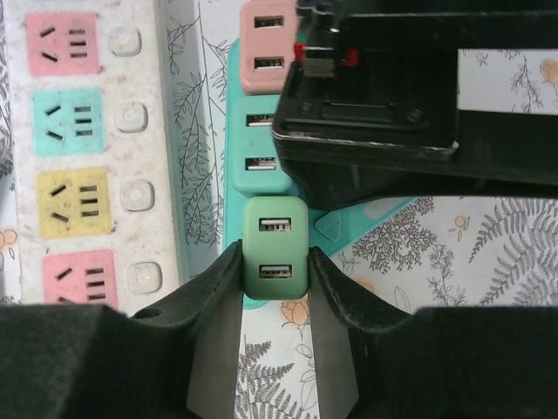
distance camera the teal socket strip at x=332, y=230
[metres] Around 0.175 m.
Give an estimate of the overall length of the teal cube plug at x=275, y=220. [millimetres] Around 39 mm.
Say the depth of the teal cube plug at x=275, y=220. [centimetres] Around 13.3 cm.
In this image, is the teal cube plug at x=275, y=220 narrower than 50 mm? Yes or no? Yes.
